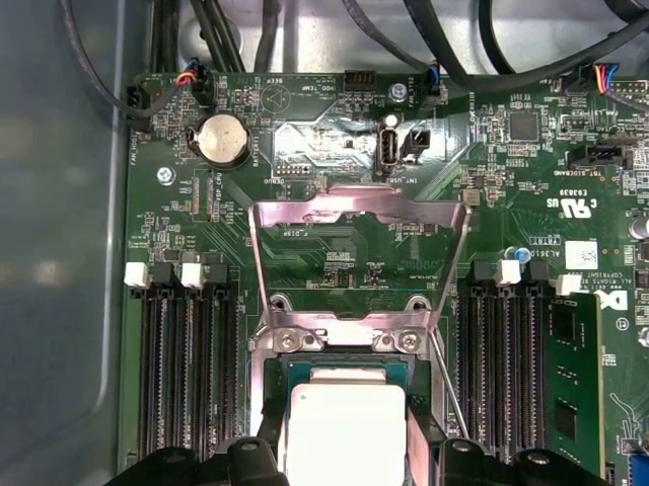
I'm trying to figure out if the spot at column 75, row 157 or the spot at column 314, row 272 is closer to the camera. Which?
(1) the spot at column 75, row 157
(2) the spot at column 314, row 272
(1) the spot at column 75, row 157
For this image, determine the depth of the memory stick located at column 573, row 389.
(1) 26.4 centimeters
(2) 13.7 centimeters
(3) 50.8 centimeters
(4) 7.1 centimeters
(2) 13.7 centimeters
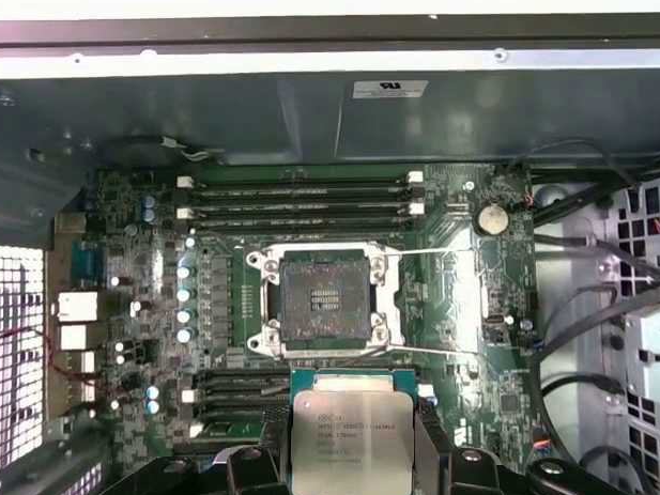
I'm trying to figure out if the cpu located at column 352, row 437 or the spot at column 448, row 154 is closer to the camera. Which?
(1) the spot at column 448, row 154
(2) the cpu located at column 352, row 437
(2) the cpu located at column 352, row 437
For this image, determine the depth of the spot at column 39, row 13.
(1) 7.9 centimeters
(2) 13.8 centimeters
(2) 13.8 centimeters
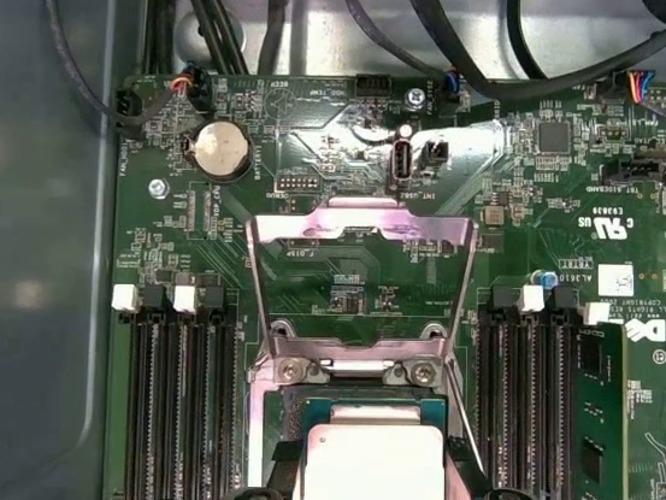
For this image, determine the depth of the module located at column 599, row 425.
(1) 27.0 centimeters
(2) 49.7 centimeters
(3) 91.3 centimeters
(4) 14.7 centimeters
(4) 14.7 centimeters
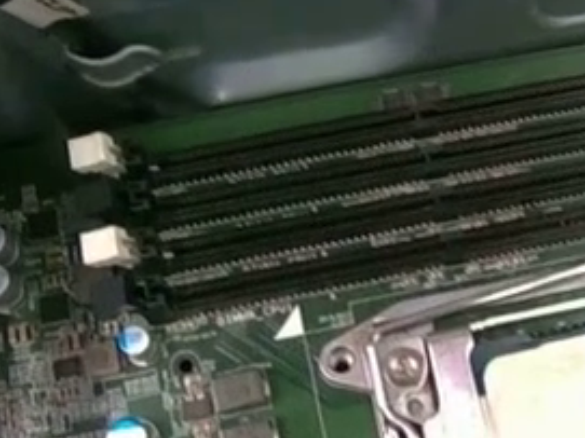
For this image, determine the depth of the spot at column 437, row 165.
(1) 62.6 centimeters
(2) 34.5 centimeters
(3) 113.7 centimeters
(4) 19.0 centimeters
(4) 19.0 centimeters
